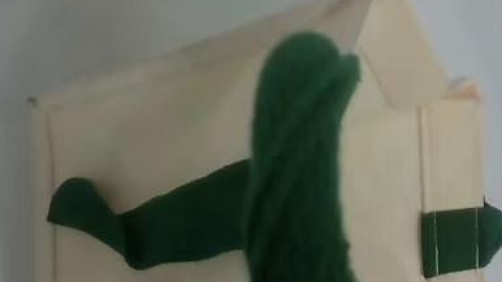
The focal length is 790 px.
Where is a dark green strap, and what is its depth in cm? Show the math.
Location: (462, 238)
Endpoints: (458, 210), (468, 268)
Size in pixels = sqrt((468 - 458)^2 + (268 - 210)^2) = 59 px
Actual size: about 3.6 cm
Depth = focal length * actual size / size in pixels = 790 * 3.6 / 59 = 48.2 cm
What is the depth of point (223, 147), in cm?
45.6
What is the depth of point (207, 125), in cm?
46.3
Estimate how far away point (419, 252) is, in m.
0.484
